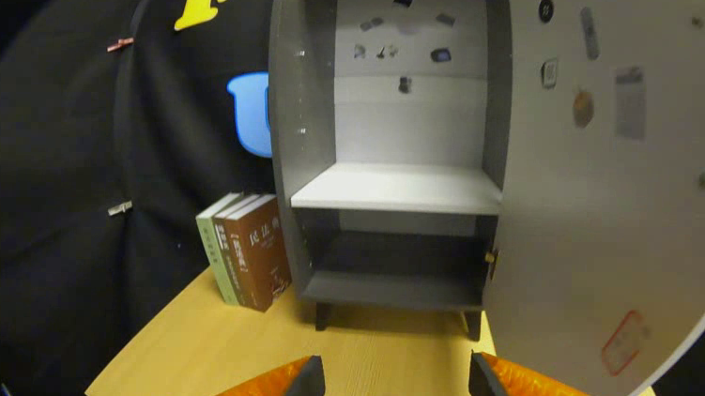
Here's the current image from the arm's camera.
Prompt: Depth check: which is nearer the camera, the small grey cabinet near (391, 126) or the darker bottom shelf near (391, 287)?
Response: That's the darker bottom shelf.

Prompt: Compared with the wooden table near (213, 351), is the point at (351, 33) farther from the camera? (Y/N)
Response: Y.

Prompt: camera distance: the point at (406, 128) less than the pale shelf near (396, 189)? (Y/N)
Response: N.

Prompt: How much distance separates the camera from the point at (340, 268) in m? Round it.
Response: Somewhere near 0.63 m.

